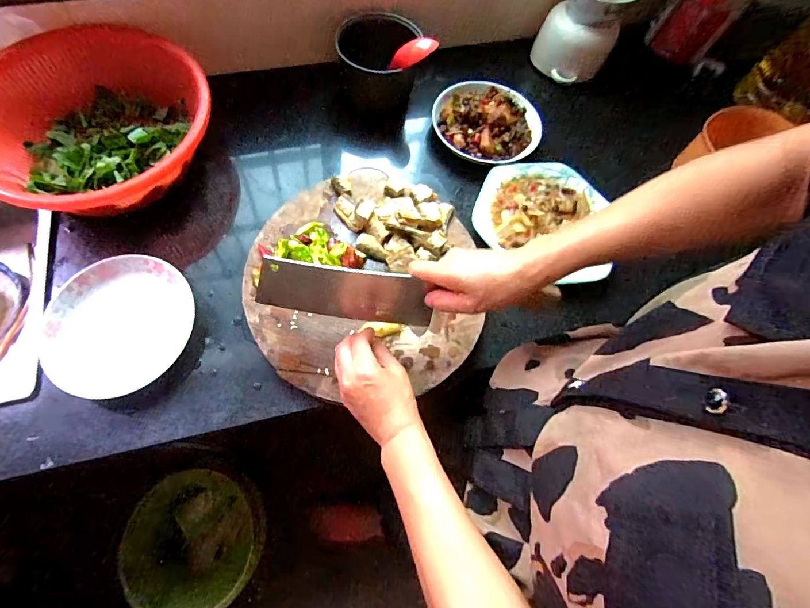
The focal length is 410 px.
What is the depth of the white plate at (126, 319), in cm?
51.0
